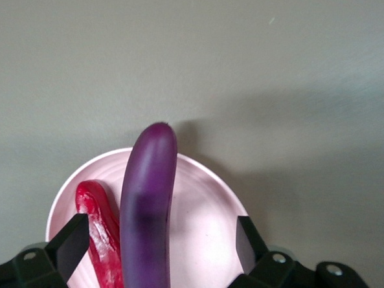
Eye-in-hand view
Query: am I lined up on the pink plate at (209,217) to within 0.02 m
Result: no
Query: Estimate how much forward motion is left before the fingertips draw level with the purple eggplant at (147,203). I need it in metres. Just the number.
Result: 0.007
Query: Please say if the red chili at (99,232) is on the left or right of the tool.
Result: left
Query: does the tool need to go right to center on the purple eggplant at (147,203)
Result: no
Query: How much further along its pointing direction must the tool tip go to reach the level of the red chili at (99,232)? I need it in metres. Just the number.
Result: 0.054
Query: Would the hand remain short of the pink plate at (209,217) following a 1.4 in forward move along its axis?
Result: yes
